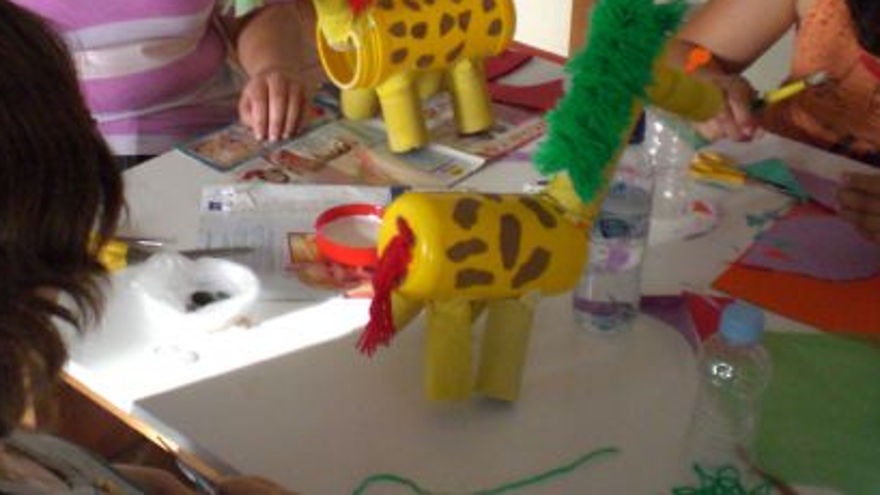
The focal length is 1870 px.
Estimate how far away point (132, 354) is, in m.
2.128
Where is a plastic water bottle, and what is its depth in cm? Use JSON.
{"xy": [618, 246], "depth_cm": 218.9}
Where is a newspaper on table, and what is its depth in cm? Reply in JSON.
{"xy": [366, 149], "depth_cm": 247.6}
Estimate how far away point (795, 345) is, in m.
2.149
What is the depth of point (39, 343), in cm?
179.0
